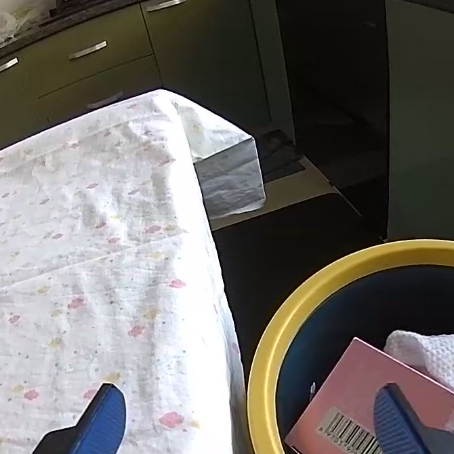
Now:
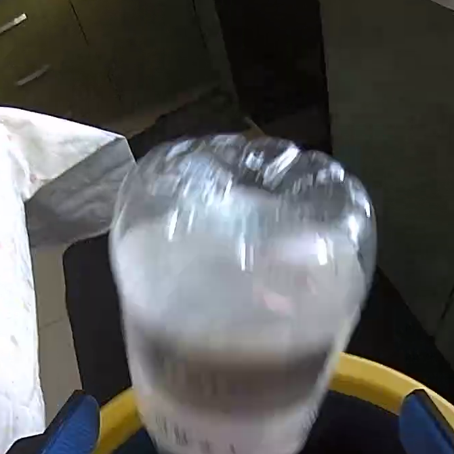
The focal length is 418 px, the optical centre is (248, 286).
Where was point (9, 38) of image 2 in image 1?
[87, 62]
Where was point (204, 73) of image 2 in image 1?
[262, 116]
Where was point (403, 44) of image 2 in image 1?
out of view
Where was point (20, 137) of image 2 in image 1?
[183, 119]
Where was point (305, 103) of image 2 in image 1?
[365, 147]
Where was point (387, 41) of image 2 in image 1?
[445, 88]
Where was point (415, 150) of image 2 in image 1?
out of view
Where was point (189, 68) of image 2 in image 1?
[249, 110]
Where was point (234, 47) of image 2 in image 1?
[298, 92]
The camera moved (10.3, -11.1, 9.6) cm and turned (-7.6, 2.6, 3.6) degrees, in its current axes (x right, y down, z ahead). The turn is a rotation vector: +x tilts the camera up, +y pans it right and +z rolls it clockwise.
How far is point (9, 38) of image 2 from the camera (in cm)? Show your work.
Match in image 1: (87, 62)
Lens distortion: too large to triangulate
Depth by eye ≈ 104.7 cm
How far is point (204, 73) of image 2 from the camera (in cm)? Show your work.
Match in image 1: (262, 116)
Lens distortion: too large to triangulate
Depth by eye ≈ 146.1 cm
